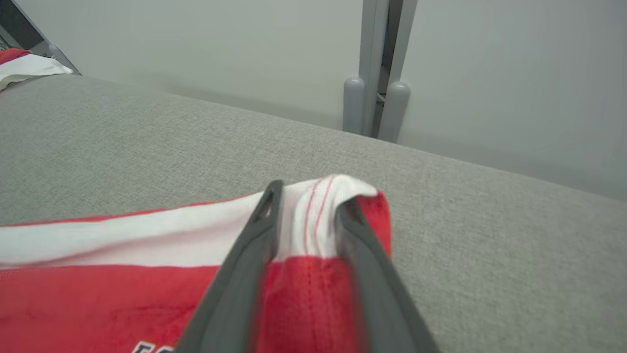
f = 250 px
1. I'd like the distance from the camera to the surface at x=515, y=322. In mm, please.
119 millimeters
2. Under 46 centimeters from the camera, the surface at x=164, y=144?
Yes
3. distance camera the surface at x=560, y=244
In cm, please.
14.4 centimeters
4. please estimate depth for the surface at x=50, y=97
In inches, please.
10.8 inches
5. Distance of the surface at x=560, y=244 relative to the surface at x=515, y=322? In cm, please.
6.3 centimeters
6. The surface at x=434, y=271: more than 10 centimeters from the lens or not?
Yes
